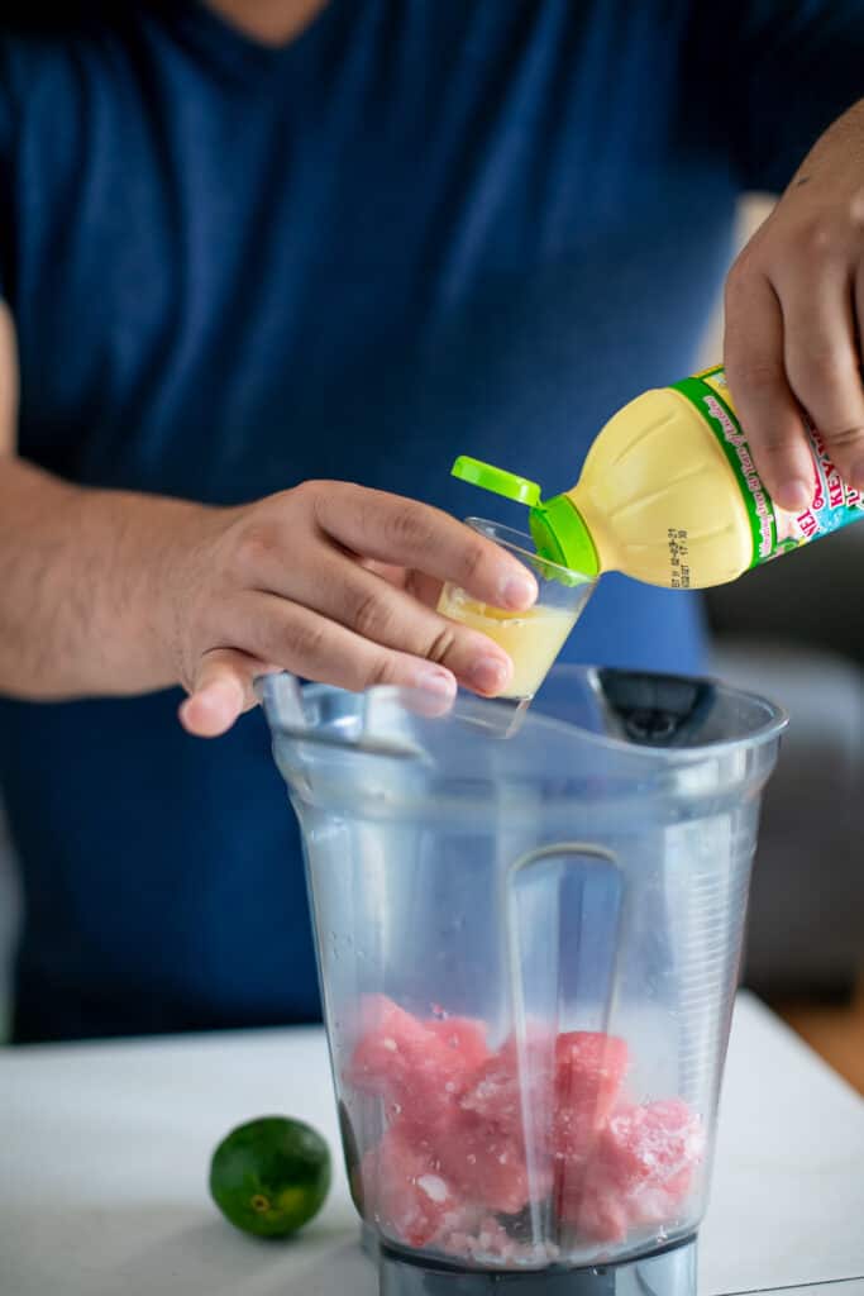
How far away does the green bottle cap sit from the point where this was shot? Roughly 706mm.
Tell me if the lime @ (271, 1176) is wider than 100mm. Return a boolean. false
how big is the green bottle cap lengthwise That's around 58mm.
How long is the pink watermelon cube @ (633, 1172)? It measures roughly 52mm.
